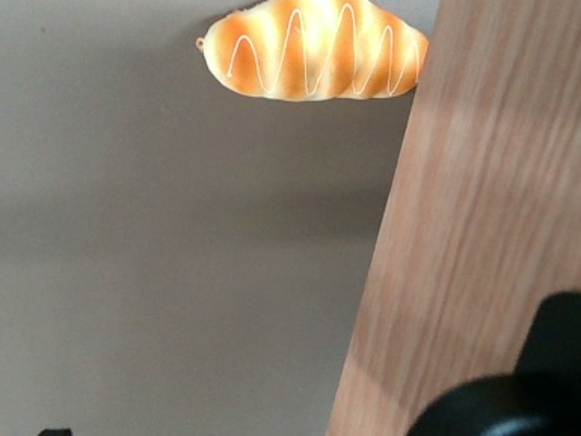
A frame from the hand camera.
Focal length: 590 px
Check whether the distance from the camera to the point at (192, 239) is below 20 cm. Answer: No
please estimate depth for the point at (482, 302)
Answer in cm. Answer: 15.2 cm
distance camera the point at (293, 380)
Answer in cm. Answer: 44.3 cm
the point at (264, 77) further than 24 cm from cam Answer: Yes
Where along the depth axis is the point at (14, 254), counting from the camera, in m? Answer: 0.344 m
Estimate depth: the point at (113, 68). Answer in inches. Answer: 12.6 in
